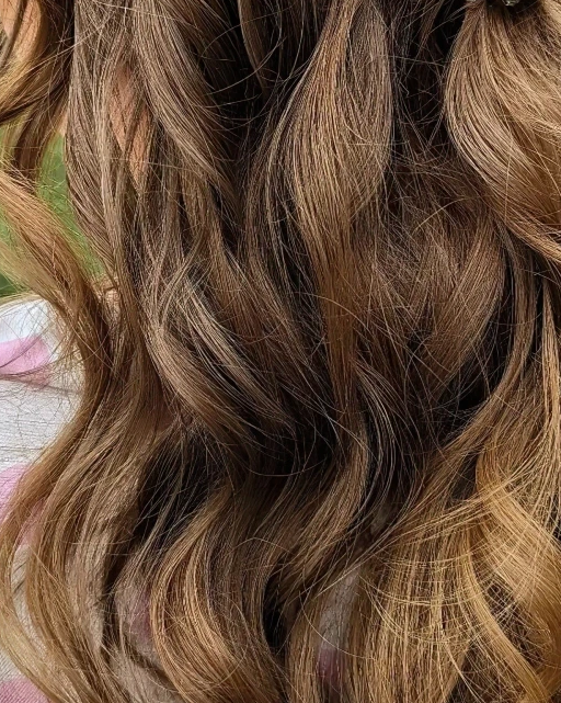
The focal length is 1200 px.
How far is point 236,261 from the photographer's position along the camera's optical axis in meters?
0.78

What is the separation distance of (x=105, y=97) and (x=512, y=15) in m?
0.29

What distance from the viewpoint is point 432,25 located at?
31.4 inches

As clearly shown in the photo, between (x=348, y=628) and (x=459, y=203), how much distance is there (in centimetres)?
30

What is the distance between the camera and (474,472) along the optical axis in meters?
0.83

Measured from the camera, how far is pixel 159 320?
0.76 m

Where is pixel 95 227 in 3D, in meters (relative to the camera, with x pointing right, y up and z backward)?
(-0.12, 0.08, -0.78)

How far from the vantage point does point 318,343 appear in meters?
0.81

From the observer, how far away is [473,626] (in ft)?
2.67

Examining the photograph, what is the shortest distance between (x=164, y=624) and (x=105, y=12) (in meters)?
0.39

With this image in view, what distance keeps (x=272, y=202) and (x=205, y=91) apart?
84 mm

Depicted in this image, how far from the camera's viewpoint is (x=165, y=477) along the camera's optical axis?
81cm

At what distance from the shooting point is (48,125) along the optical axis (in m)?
0.86

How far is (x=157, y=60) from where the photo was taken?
74 centimetres

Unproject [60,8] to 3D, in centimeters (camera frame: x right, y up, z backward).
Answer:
(-15, 23, -80)

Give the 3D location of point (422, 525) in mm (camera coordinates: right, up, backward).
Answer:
(95, -116, -818)

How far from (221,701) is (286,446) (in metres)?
0.17

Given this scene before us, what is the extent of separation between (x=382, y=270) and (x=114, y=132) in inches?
7.8
